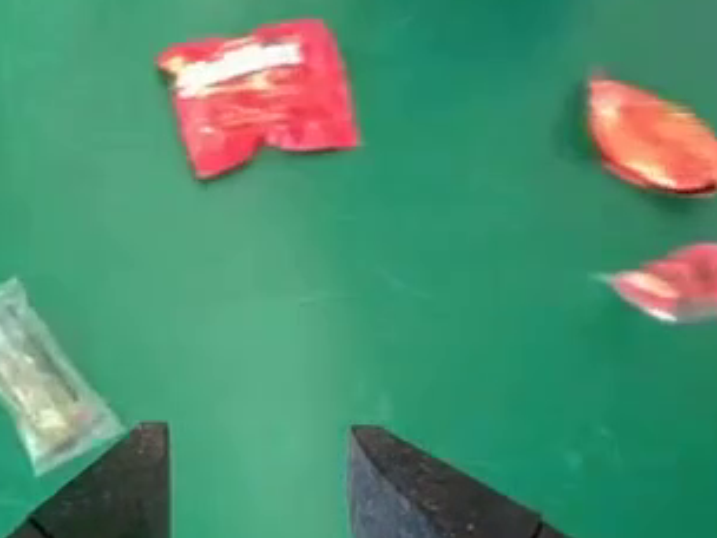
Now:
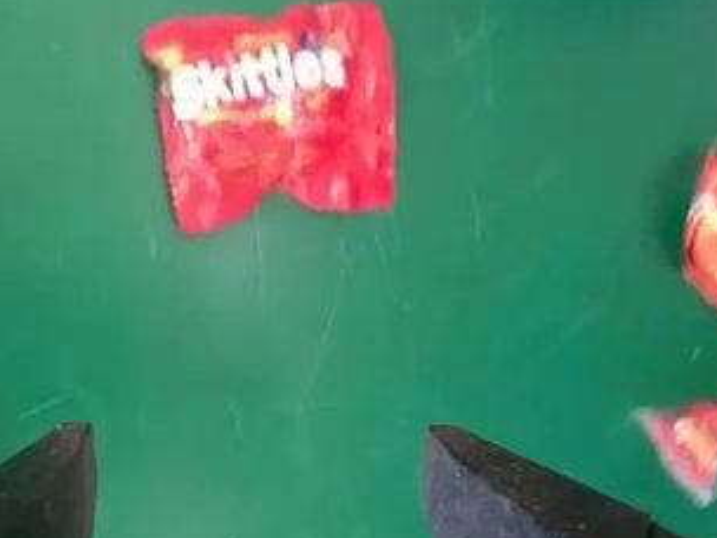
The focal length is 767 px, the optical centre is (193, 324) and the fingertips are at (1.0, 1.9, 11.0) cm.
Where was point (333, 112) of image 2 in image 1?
[299, 83]
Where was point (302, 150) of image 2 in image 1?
[280, 112]
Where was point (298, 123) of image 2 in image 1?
[275, 96]
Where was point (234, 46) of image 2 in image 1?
[221, 49]
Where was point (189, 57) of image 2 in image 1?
[190, 60]
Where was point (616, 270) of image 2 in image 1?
[544, 170]
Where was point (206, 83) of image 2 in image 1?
[205, 73]
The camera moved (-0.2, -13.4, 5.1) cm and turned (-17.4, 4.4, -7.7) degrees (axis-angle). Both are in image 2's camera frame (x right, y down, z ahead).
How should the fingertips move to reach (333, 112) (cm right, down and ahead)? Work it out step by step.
Match in image 1: (299, 83)
Lens distortion: small
Corrected for the turn = (299, 83) rotated by (17.4, -4.4, 7.7) degrees = (304, -189)
Parallax in y = -189 - 112 = -301 px
Pixels from centre = -189 - 324 = -513 px
Depth = (focal length * move down - pixels from centre * move ahead) / parallax = (767 * (-13.4) - (-513) * 5.1) / (-301) = (-10277.8 - (-2616.3)) / (-301) = -7661.5 / (-301) = 25.5 cm
Right of the camera = (x - centre x) * depth / focal length = (333 - 193) * 25.5 / 767 = 4.7 cm
Down from the camera = (y - centre y) * depth / focal length = (112 - 324) * 25.5 / 767 = -7.0 cm
Offset = (right, down, depth) - fingertips = (4.7, -7.0, 25.5) - (1.0, 1.9, 11.0) = (3.7, -8.9, 14.5) cm
Between the fingers? no
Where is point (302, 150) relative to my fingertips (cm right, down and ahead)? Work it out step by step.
Match in image 1: (280, 112)
Lens distortion: small
Corrected for the turn = (280, 112) rotated by (17.4, -4.4, 7.7) degrees = (277, -155)
Parallax in y = -155 - 150 = -305 px
Pixels from centre = -155 - 324 = -479 px
Depth = (focal length * move down - pixels from centre * move ahead) / parallax = (767 * (-13.4) - (-479) * 5.1) / (-305) = (-10277.8 - (-2442.9)) / (-305) = -7834.9 / (-305) = 25.7 cm
Right of the camera = (x - centre x) * depth / focal length = (302 - 193) * 25.7 / 767 = 3.7 cm
Down from the camera = (y - centre y) * depth / focal length = (150 - 324) * 25.7 / 767 = -5.8 cm
Offset = (right, down, depth) - fingertips = (3.7, -5.8, 25.7) - (1.0, 1.9, 11.0) = (2.7, -7.7, 14.7) cm
Between the fingers? no
